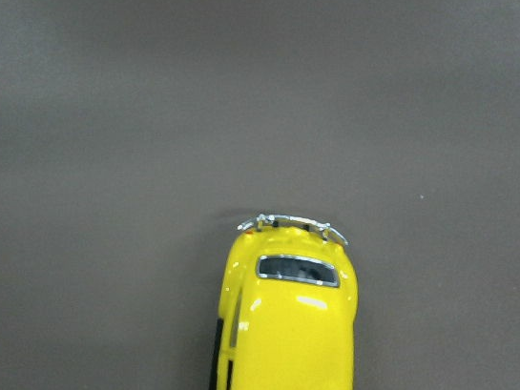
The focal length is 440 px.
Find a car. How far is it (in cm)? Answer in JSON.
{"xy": [282, 360], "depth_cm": 13.9}
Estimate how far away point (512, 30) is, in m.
0.222
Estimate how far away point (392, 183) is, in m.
0.199
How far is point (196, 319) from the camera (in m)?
0.186
